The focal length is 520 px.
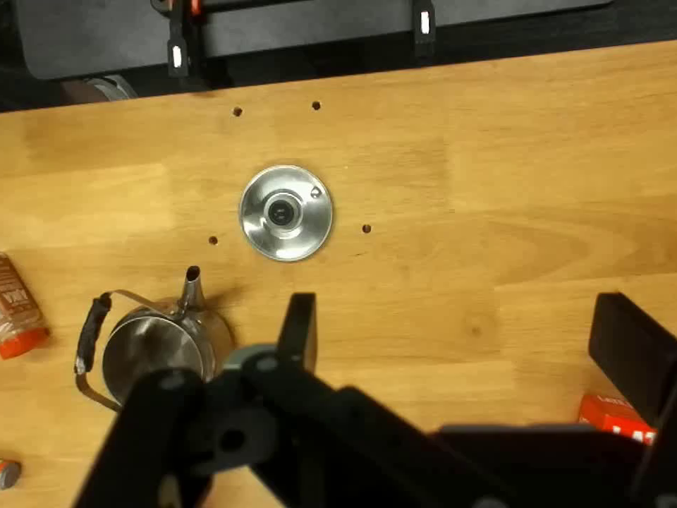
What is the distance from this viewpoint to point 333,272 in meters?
0.525

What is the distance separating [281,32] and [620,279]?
0.409 m

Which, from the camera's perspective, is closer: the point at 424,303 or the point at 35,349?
the point at 424,303

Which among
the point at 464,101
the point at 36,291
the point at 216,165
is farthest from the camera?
the point at 36,291

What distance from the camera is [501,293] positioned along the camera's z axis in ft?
1.650

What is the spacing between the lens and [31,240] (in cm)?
56.8

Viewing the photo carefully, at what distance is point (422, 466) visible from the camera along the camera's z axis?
76 mm

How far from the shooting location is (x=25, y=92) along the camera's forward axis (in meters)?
0.661

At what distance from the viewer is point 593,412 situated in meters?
0.465

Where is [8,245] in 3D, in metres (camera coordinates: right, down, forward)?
(-0.351, -0.009, 0.572)

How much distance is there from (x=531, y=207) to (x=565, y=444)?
17.10 inches

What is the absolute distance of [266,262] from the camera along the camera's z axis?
534mm

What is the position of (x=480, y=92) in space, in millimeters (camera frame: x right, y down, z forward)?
(136, -155, 490)

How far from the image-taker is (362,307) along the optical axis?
524mm

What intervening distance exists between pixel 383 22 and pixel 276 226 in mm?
223

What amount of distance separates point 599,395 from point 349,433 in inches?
19.50

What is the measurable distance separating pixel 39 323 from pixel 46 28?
0.306m

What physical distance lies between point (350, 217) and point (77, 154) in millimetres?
292

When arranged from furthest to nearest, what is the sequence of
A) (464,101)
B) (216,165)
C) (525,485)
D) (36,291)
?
(36,291), (216,165), (464,101), (525,485)

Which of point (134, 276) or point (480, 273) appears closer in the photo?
point (480, 273)

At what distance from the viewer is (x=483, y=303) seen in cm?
50.6

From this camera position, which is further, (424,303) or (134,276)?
(134,276)

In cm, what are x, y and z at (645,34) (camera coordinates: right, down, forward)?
(70.8, -50.6, 116.1)
